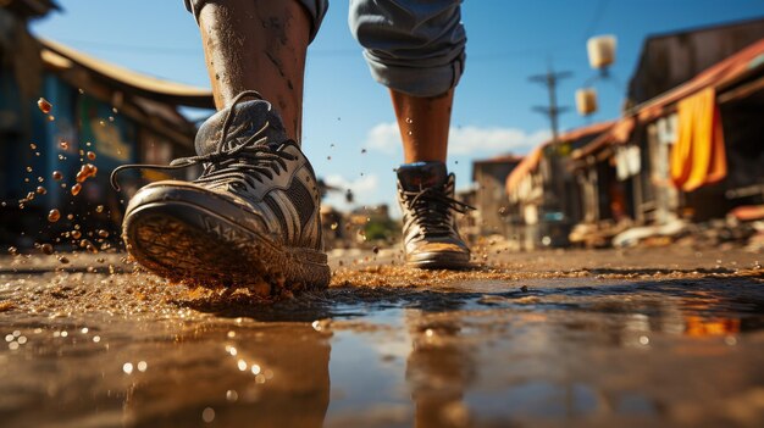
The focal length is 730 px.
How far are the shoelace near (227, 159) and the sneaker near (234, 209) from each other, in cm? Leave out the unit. 7.6
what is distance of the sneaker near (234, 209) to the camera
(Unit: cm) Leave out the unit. 62.5
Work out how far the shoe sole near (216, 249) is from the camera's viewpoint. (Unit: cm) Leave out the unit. 62.2
